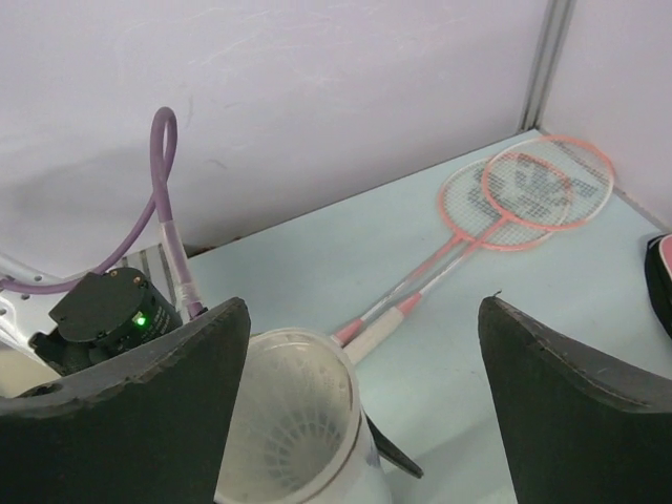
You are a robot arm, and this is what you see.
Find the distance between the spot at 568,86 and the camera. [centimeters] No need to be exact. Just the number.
79

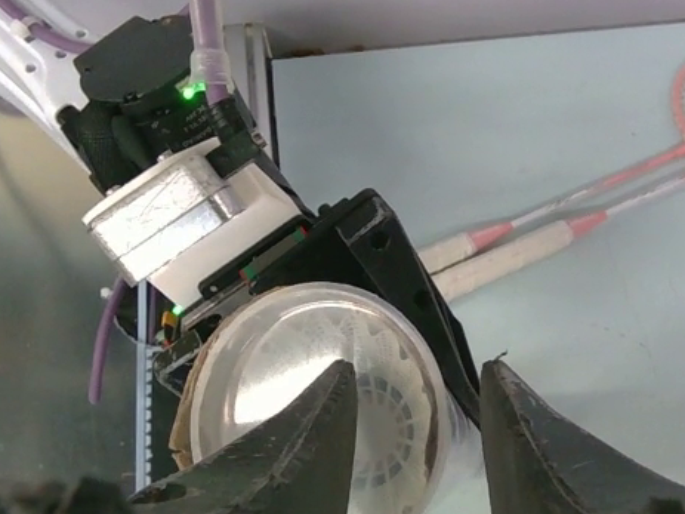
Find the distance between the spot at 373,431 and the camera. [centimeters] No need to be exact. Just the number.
16

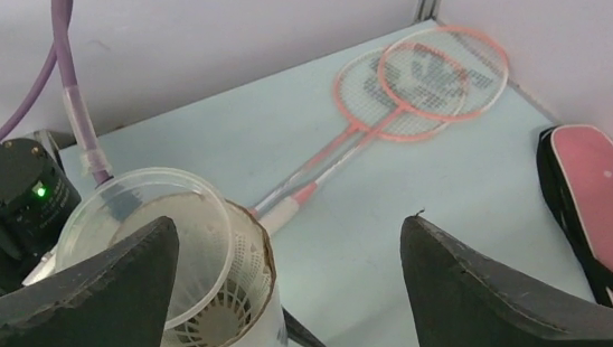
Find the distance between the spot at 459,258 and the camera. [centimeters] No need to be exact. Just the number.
11

